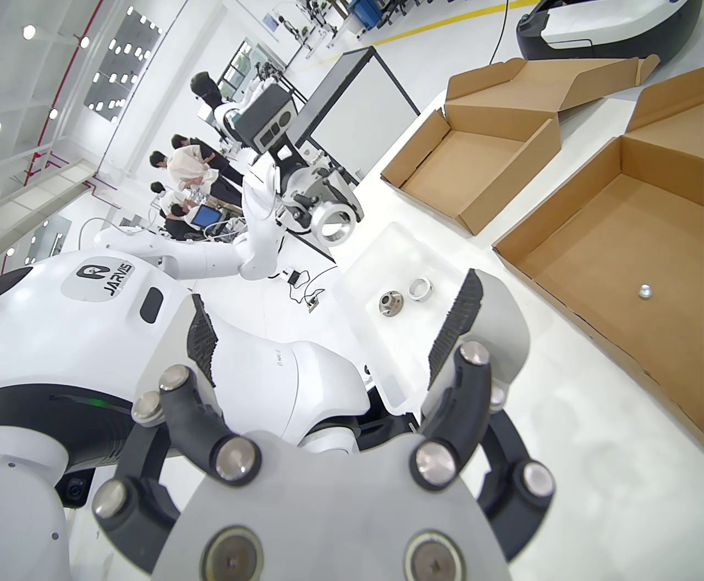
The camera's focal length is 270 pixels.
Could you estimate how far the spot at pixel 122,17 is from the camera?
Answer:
13.5 feet.
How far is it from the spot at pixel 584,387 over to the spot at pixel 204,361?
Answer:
1.3 feet.
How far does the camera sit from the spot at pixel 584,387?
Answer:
0.9 feet.
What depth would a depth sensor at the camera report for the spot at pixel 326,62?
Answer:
13.2 feet.
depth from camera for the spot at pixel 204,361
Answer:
0.3 feet.
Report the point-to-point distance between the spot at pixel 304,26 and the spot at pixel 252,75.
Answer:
4.8 feet.
